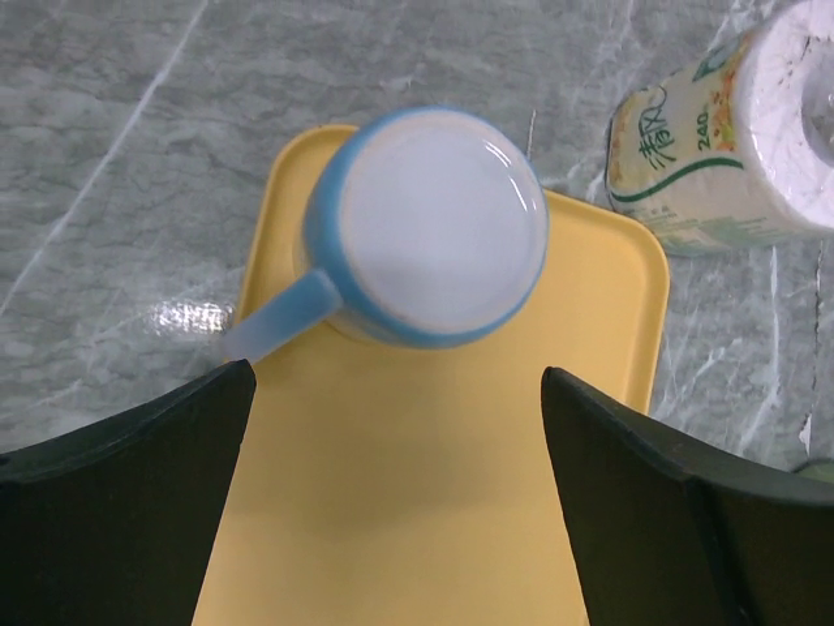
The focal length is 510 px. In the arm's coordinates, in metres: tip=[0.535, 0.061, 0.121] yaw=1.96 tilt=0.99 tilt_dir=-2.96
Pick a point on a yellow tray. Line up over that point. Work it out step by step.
Yellow tray: pixel (395, 501)
Going straight down, the gripper lands at: (343, 368)
Error right in the picture: about 0.027 m
Error up in the picture: about -0.065 m
Picture right, in the arm's axes = (cos(yaw), sin(yaw)) = (cos(1.96), sin(1.96)) = (-0.379, 0.925)
Picture up, in the arm's axes = (-sin(yaw), cos(yaw)) = (-0.925, -0.379)
Move = error right * picture right + error up * picture up = 0.027 * (-0.379, 0.925) + (-0.065) * (-0.925, -0.379) = (0.050, 0.050) m
Goal = tip + move = (0.535, 0.061) + (0.050, 0.050) = (0.585, 0.111) m
Distance to move = sqrt(0.050^2 + 0.050^2) = 0.071 m
Lined up before the move (within 0.02 m)? 0.071 >= 0.02, so no
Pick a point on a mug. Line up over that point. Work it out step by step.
Mug: pixel (421, 248)
Going straight down, the gripper lands at: (343, 368)
Error right in the picture: about 0.010 m
Error up in the picture: about 0.040 m
Picture right, in the arm's axes = (cos(yaw), sin(yaw)) = (cos(1.96), sin(1.96)) = (-0.379, 0.925)
Picture up, in the arm's axes = (-sin(yaw), cos(yaw)) = (-0.925, -0.379)
Move = error right * picture right + error up * picture up = 0.010 * (-0.379, 0.925) + 0.040 * (-0.925, -0.379) = (-0.041, -0.006) m
Goal = tip + move = (0.535, 0.061) + (-0.041, -0.006) = (0.494, 0.055) m
Distance to move = sqrt((-0.041)^2 + (-0.006)^2) = 0.041 m
Lined up before the move (within 0.02 m)? 0.041 >= 0.02, so no
